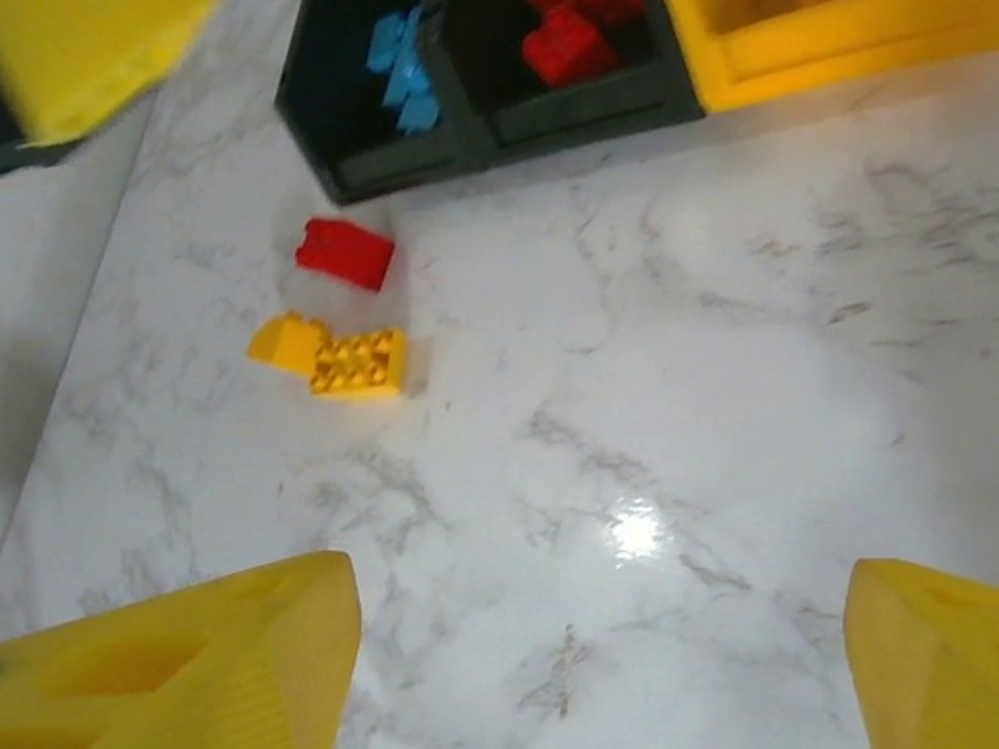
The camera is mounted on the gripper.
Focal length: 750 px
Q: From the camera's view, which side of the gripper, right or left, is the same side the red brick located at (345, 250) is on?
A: left
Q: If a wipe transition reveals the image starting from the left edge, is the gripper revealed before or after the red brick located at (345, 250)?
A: after
